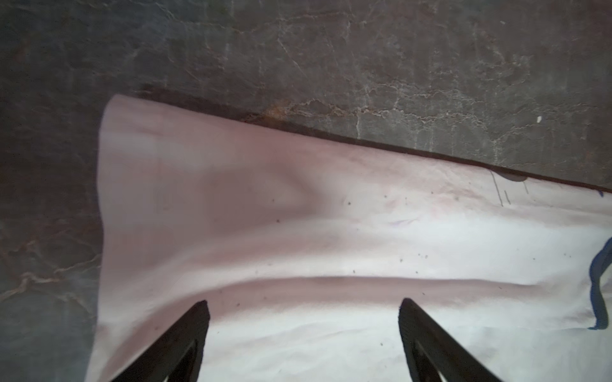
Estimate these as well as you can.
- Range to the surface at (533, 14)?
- about 212mm
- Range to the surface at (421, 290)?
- about 170mm
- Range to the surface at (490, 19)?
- about 196mm
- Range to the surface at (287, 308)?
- about 137mm
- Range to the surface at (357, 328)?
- about 156mm
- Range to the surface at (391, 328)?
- about 164mm
